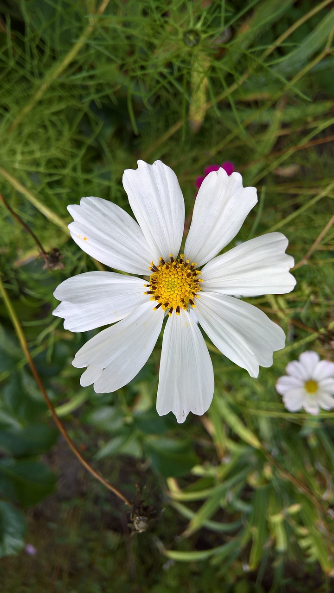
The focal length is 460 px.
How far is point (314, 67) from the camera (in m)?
0.206
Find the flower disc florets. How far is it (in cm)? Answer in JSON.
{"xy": [174, 284], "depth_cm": 14.4}
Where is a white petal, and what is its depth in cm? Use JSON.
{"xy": [183, 370], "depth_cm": 14.0}
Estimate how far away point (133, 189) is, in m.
0.127
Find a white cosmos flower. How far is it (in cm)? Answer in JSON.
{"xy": [173, 287], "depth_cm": 14.3}
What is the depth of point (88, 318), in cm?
13.3
